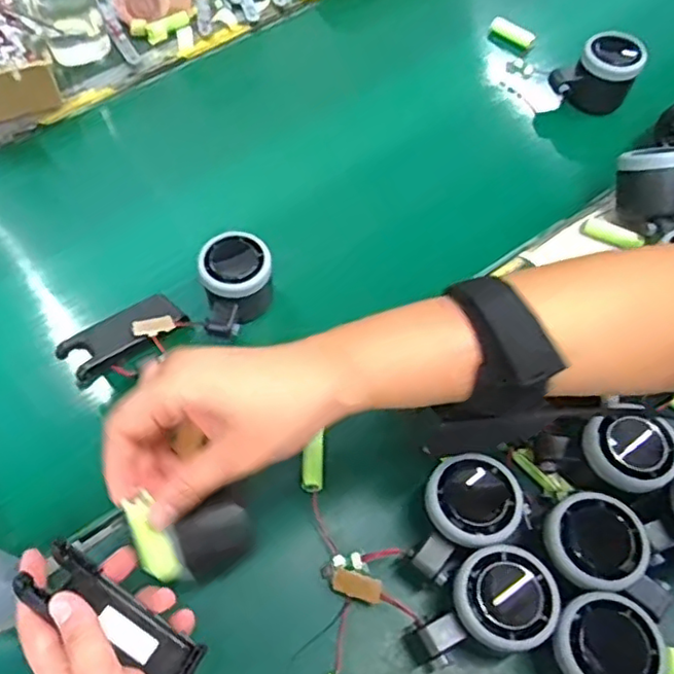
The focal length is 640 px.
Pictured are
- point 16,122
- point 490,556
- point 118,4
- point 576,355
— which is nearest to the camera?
point 576,355

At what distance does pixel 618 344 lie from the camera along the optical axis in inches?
12.90

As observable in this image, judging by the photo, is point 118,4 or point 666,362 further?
point 118,4

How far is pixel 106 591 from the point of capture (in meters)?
0.344

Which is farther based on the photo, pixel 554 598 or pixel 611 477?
pixel 611 477

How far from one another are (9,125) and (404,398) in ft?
1.829

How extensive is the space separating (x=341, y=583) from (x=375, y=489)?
0.248 feet

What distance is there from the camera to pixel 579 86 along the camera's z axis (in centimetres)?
69.7

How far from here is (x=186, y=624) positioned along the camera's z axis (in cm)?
34.2

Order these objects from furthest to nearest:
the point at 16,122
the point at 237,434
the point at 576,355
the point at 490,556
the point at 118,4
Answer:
the point at 118,4 > the point at 16,122 > the point at 490,556 > the point at 576,355 > the point at 237,434

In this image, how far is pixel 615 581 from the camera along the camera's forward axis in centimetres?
37.9

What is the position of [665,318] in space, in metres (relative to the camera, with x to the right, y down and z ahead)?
(0.154, -0.008, 0.312)

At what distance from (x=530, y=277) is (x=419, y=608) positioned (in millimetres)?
230

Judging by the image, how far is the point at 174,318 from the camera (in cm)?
52.2

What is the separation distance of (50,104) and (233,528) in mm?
517

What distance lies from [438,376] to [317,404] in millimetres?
59

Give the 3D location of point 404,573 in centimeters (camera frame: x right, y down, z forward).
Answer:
(4.5, 16.1, 42.9)

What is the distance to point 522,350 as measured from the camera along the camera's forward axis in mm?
300

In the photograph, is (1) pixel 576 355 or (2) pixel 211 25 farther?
(2) pixel 211 25

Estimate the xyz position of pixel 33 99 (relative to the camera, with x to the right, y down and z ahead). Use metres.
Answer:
(-0.312, -0.242, 0.643)

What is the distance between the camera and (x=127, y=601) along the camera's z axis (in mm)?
344

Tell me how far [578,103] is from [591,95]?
1.9cm

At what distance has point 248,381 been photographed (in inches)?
11.54
